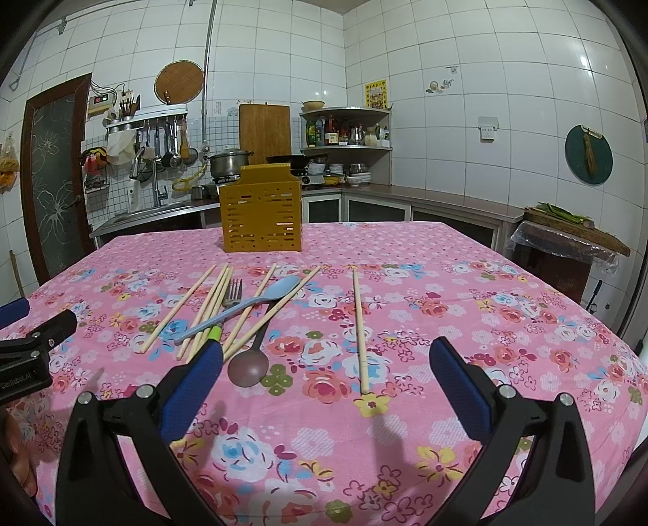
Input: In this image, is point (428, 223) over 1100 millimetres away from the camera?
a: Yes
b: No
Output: b: No
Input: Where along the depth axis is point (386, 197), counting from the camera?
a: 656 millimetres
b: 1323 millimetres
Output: b: 1323 millimetres
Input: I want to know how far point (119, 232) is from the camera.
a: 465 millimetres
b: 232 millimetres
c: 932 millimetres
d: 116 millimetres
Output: c: 932 millimetres
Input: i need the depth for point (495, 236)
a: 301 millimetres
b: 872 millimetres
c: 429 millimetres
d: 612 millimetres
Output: b: 872 millimetres
